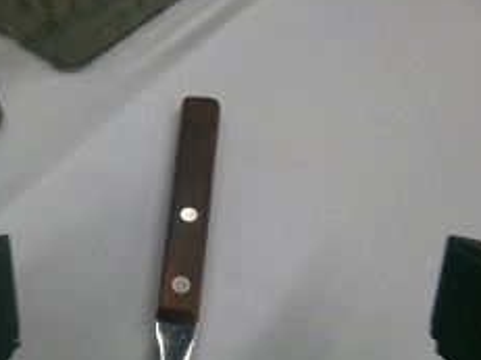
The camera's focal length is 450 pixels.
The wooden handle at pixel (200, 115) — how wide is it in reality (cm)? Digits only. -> 1.3
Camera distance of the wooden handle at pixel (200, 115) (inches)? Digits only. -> 7.2
